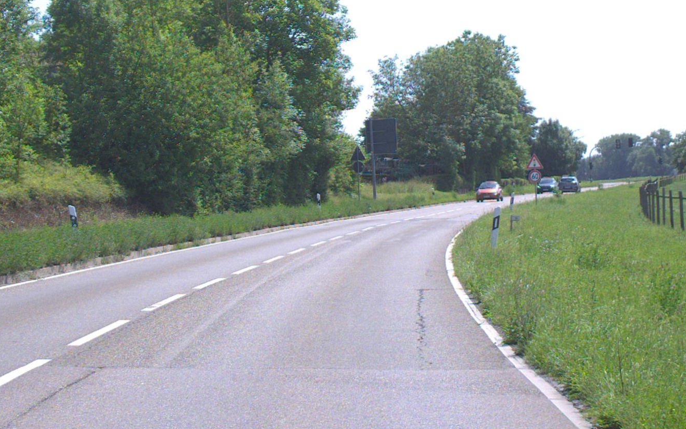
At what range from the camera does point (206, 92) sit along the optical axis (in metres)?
62.7

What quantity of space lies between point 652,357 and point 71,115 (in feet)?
149

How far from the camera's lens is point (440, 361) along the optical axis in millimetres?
14987

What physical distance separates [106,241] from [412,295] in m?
12.4

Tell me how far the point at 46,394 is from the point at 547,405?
347 centimetres

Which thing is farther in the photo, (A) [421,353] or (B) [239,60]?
(B) [239,60]

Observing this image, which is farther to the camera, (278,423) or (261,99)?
(261,99)

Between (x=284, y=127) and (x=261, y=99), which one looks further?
(x=284, y=127)

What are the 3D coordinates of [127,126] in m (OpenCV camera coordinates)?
(-7.42, -3.03, 60.92)

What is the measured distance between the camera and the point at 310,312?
65.4 feet

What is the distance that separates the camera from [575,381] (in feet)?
43.0

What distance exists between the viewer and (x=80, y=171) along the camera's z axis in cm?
5402

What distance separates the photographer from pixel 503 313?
1995 centimetres

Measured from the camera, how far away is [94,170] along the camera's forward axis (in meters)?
56.2

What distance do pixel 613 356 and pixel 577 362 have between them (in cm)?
67

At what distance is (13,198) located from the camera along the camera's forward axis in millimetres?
46517

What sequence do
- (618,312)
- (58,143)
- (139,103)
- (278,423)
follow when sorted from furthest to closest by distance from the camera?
(139,103), (58,143), (618,312), (278,423)

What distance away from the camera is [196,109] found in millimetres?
61620

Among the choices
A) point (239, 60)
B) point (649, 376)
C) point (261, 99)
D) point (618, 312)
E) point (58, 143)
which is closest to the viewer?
point (649, 376)

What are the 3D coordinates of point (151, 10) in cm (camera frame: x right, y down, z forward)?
(-671, -710, 6195)

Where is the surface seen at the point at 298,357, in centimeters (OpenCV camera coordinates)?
(-38, 122, 1509)

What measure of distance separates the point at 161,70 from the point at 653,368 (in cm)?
5091

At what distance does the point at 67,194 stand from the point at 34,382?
128 feet
